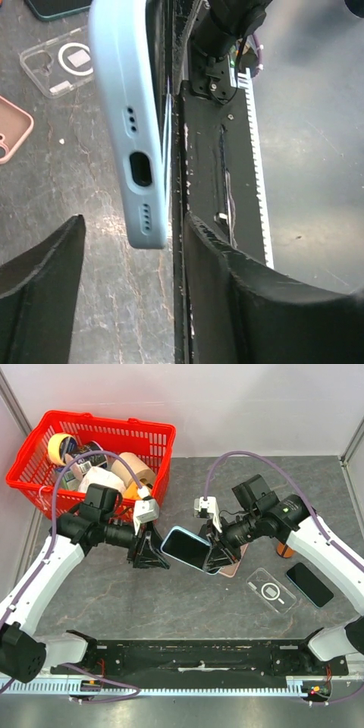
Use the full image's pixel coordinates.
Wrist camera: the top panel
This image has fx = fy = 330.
<question>Let me know how far beyond the light-blue case at (127, 113) the spot at (57, 132) sits along the viewing direction. No need to be exact. Answer in a sentence.</question>
<answer>The depth of the spot at (57, 132) exceeds that of the light-blue case at (127, 113) by 33cm.</answer>
<question>Which lies at a shorter distance from the camera: the spot at (95, 171) or the spot at (30, 239)? Answer in a sentence.</question>
<answer>Out of the spot at (95, 171) and the spot at (30, 239), closest to the camera is the spot at (30, 239).</answer>
<question>How far is the spot at (95, 171) from the light-blue case at (127, 113)? No need to be exact. Answer in a sentence.</question>
<answer>The vector from the spot at (95, 171) to the light-blue case at (127, 113) has a length of 35cm.</answer>
<question>the depth at the spot at (175, 334)? No need to be exact. Answer in a sentence.</question>
<answer>In camera coordinates, the spot at (175, 334) has a depth of 39cm.</answer>
<question>How far into the scene is the spot at (106, 33), counting from the camera? No need to be exact. Answer in a sentence.</question>
<answer>Measured from the camera, the spot at (106, 33) is 6cm away.</answer>
